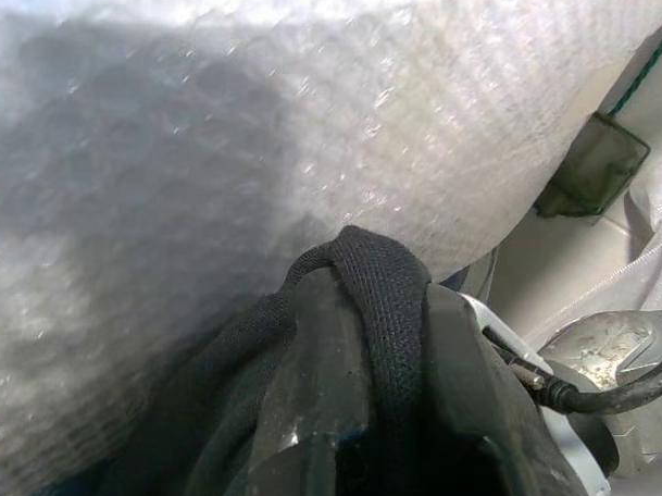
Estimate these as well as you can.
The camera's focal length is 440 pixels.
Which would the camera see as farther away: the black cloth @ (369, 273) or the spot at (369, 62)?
The spot at (369, 62)
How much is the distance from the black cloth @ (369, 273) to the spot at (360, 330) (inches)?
About 0.5 in
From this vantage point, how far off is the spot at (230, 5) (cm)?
About 8.0 cm
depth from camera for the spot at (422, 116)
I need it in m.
About 0.132 m
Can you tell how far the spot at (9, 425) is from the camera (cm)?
About 11.7 cm
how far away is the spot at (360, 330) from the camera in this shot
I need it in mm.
About 69 mm
